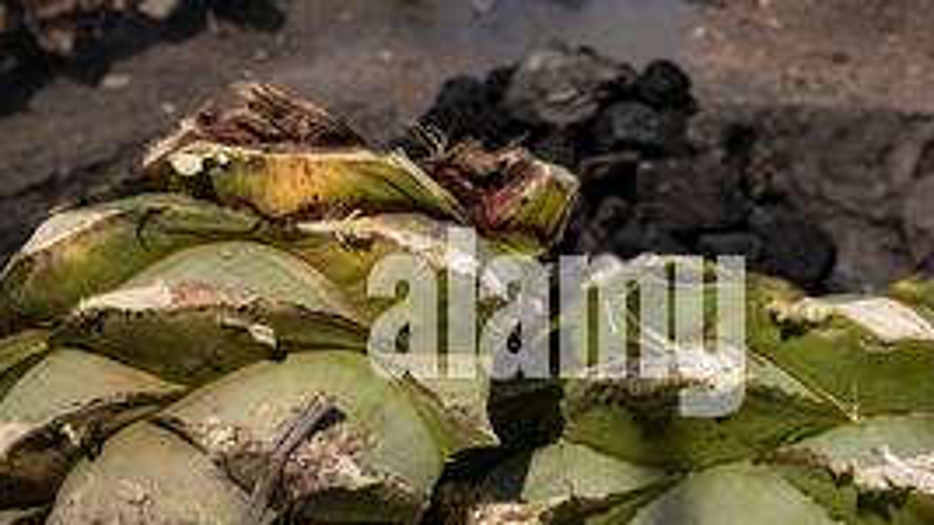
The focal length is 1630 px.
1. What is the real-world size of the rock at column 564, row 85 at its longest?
0.29 m.
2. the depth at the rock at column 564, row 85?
3.73 m.
